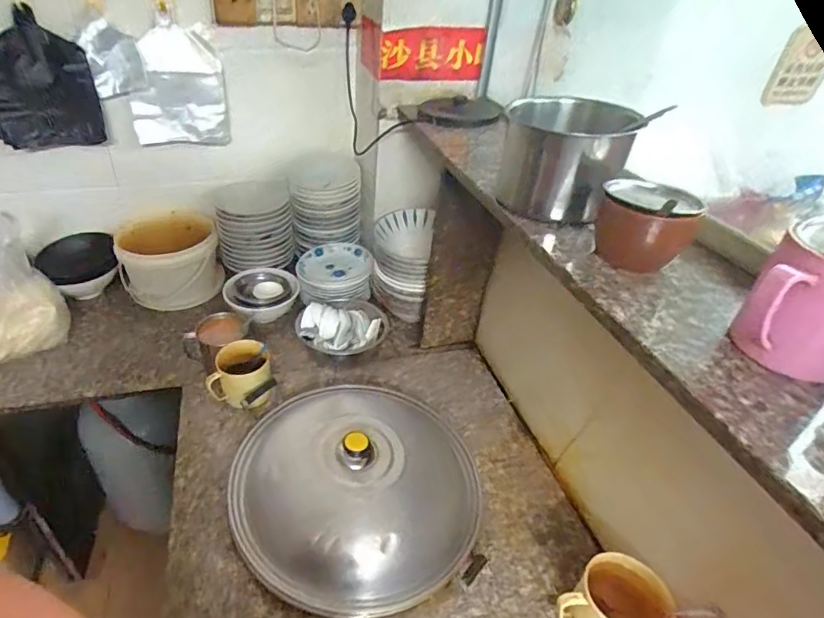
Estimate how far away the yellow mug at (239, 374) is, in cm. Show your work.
Endpoints: (241, 339), (241, 409)
True span ≈ 13.3 cm
Span in the image = 409 - 339 = 70 px
Focal length ≈ 490 px
Distance = focal length * true span / span in the image = 490 * 13.3 / 70 = 93.1 cm
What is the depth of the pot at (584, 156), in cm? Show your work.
Endpoints: (506, 107), (675, 107)
True span ≈ 20.8 cm
Span in the image = 675 - 506 = 169 px
Distance = focal length * true span / span in the image = 490 * 20.8 / 169 = 60.3 cm
